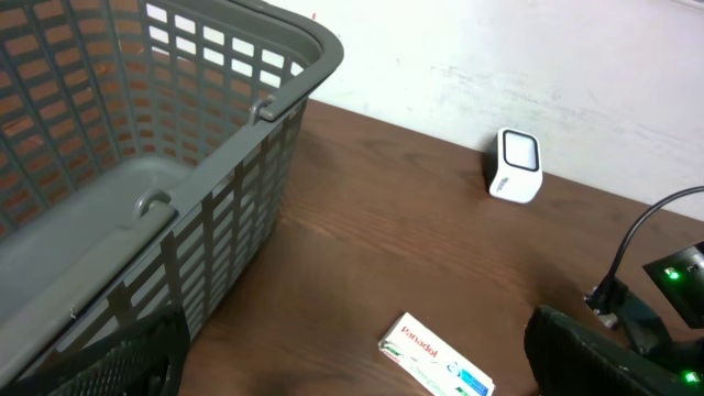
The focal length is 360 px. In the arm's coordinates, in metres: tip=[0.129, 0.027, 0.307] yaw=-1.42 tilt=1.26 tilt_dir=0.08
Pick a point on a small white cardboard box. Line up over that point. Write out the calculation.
Small white cardboard box: pixel (451, 377)
Going straight down, the gripper lands: below the image
Gap right in the image ≈ 0.181 m
Gap up in the image ≈ 0.097 m
Image right, in the arm's axes = (cos(yaw), sin(yaw)) = (cos(-1.42), sin(-1.42)) = (0.150, -0.989)
Image up, in the arm's axes = (-sin(yaw), cos(yaw)) = (0.989, 0.150)
Move = gap right × image right + gap up × image up = 0.181 × (0.150, -0.989) + 0.097 × (0.989, 0.150) = (0.123, -0.164) m
Goal = tip + move = (0.129, 0.027) + (0.123, -0.164) = (0.252, -0.137) m
Length of the move = √(0.123² + (-0.164)²) = 0.205 m
Lined up before the move (within 0.02 m)? 0.205 ≥ 0.02, so no
